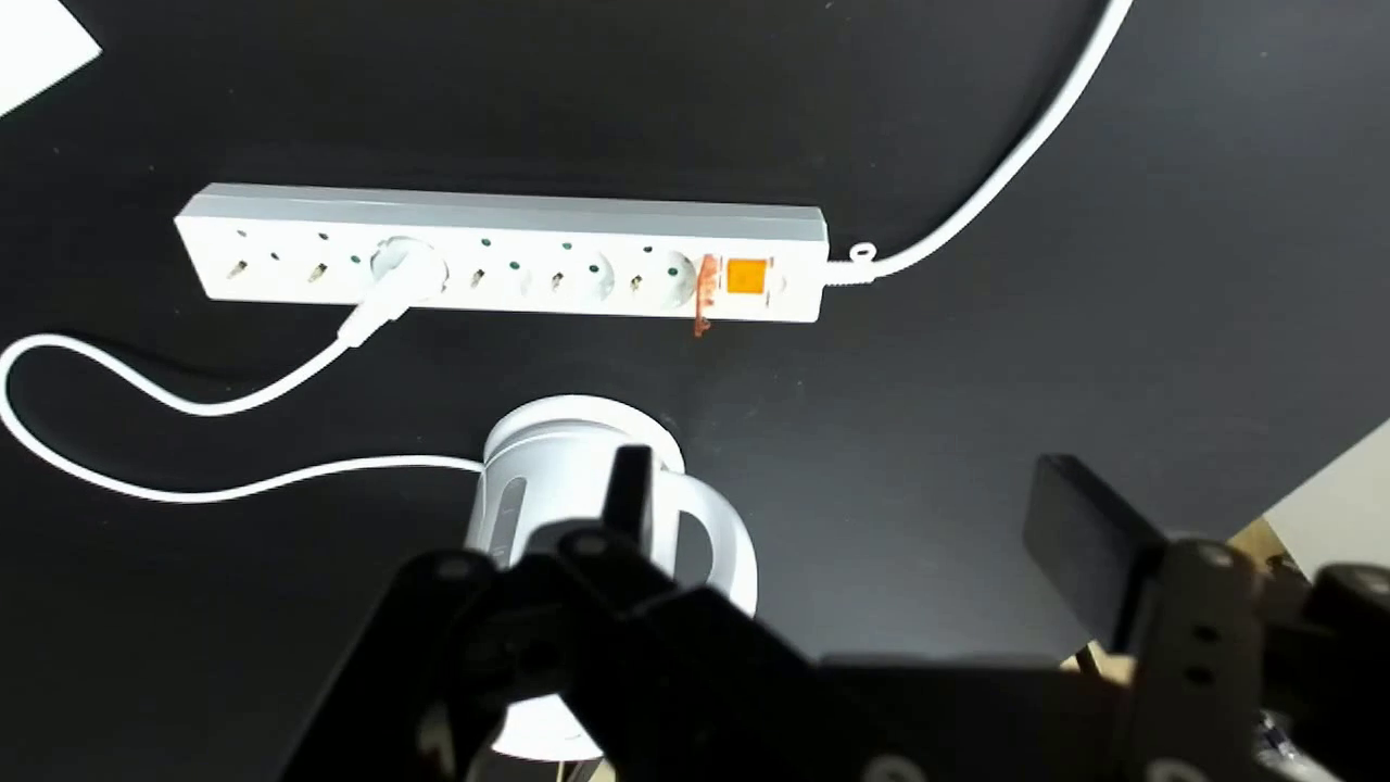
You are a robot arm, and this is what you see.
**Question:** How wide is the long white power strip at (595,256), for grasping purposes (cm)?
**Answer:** approx. 5.9 centimeters

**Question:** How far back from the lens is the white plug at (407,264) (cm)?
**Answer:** approx. 39.1 centimeters

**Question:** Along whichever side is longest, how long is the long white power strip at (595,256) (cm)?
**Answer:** approx. 32.3 centimeters

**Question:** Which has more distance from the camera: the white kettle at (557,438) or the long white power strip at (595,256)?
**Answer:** the white kettle

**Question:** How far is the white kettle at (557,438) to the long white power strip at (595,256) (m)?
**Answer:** approx. 0.126 meters

